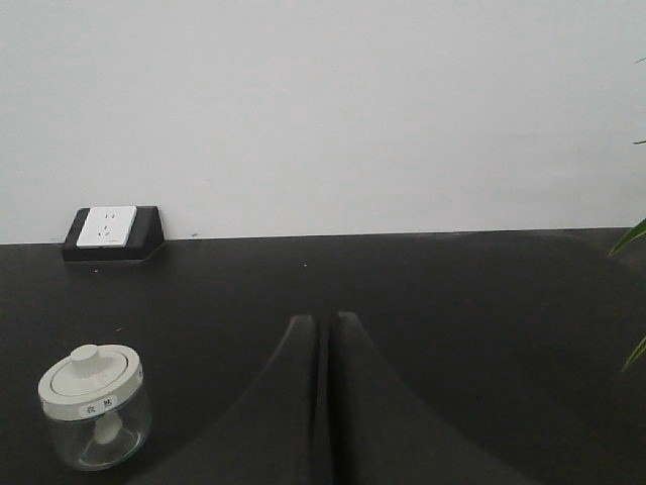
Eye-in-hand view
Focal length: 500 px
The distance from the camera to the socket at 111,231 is eighty-six centimetres.
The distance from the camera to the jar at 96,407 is forty centimetres.
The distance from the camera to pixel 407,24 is seventy-six centimetres.
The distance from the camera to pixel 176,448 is forty-four centimetres.
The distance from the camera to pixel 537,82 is seventy-nine centimetres.
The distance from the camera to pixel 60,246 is ninety-three centimetres.
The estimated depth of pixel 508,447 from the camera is forty-two centimetres.
